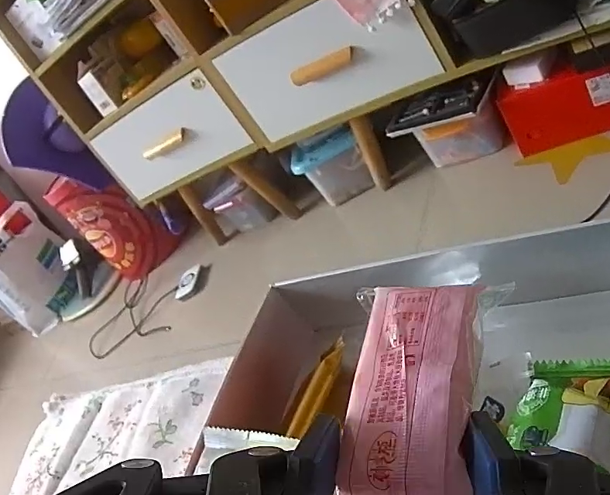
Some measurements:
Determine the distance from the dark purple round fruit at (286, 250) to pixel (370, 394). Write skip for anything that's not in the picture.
skip

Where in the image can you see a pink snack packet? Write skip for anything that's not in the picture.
(416, 409)

